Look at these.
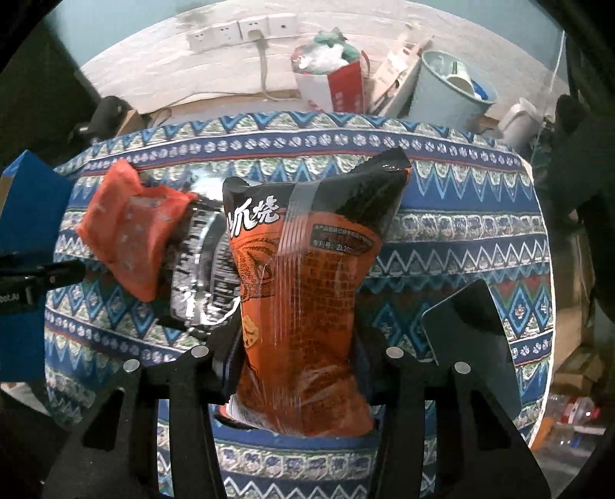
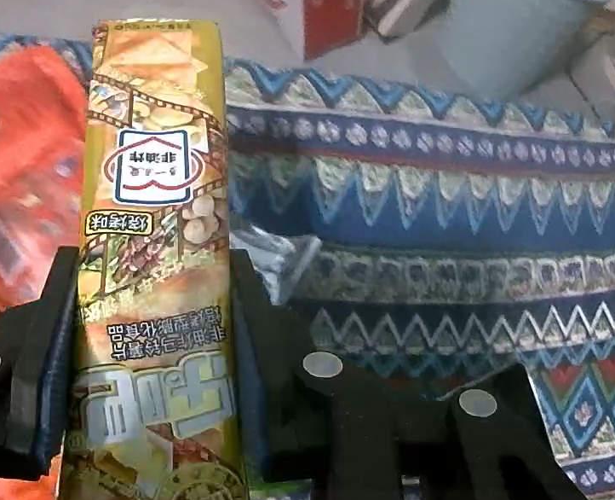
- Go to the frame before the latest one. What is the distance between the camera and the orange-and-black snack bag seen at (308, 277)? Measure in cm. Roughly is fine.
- By my estimate, the orange-and-black snack bag seen at (308, 277) is 8 cm from the camera.
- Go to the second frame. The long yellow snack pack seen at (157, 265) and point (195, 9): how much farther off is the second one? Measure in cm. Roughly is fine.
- The camera's distance to point (195, 9) is greater than its distance to the long yellow snack pack seen at (157, 265) by 67 cm.
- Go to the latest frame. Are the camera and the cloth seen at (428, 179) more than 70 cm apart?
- Nope.
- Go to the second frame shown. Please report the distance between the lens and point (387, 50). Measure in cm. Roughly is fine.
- Point (387, 50) has a depth from the camera of 81 cm.
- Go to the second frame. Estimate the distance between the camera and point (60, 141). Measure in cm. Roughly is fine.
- The scene depth at point (60, 141) is 22 cm.
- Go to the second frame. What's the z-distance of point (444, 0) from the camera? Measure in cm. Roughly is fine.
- Point (444, 0) is at a depth of 79 cm.
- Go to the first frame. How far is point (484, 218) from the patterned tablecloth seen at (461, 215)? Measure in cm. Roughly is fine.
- The estimated distance from the patterned tablecloth seen at (461, 215) to point (484, 218) is 3 cm.
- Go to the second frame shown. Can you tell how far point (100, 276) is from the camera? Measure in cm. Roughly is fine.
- The distance from the camera to point (100, 276) is 10 cm.
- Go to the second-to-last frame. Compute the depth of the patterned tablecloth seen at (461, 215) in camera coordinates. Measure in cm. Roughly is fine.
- The patterned tablecloth seen at (461, 215) has a depth from the camera of 18 cm.
